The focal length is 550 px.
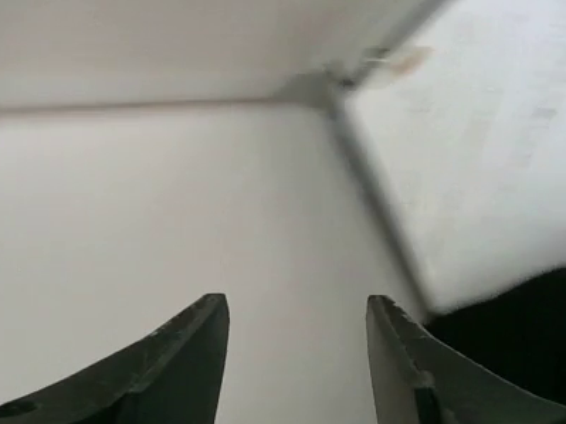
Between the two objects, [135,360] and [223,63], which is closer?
[135,360]

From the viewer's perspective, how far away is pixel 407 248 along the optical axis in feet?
1.217

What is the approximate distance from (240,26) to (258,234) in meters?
0.138

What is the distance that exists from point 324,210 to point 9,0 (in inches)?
10.19

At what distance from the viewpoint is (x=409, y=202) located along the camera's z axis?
0.363m

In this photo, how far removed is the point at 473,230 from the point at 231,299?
0.157 metres

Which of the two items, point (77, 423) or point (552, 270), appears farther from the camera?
point (552, 270)

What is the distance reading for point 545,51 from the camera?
27.8cm

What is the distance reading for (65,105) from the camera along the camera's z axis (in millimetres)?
342

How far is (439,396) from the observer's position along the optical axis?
0.248 ft

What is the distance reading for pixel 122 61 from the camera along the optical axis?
325 mm

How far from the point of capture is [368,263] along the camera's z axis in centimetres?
43.3

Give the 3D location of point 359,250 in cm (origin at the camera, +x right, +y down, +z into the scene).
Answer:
(6.1, 3.1, 43.6)

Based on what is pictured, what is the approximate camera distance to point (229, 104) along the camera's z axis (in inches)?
17.08

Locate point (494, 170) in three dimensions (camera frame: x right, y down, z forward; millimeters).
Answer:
(121, -23, 311)

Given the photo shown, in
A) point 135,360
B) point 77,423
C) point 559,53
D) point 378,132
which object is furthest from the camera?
point 378,132

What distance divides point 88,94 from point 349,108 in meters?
0.170

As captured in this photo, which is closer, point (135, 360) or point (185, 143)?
point (135, 360)

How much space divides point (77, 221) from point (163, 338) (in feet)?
0.777

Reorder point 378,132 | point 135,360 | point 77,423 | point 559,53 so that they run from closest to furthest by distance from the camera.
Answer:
point 77,423
point 135,360
point 559,53
point 378,132

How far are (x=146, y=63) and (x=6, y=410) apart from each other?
0.955 ft

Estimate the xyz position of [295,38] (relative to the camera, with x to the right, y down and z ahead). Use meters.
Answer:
(0.009, -0.117, 0.384)

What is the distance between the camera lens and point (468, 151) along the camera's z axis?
1.055ft
